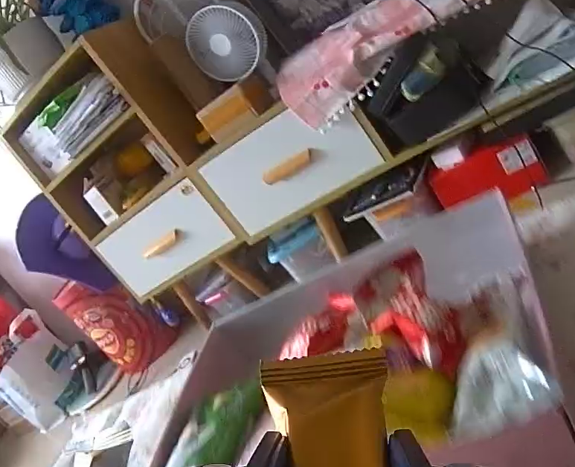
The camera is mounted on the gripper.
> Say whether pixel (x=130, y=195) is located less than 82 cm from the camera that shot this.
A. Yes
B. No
B
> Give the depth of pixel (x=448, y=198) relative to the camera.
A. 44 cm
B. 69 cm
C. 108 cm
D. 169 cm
C
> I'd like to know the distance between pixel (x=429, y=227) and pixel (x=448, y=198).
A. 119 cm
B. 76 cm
B
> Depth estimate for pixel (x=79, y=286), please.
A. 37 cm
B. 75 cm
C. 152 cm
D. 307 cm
C
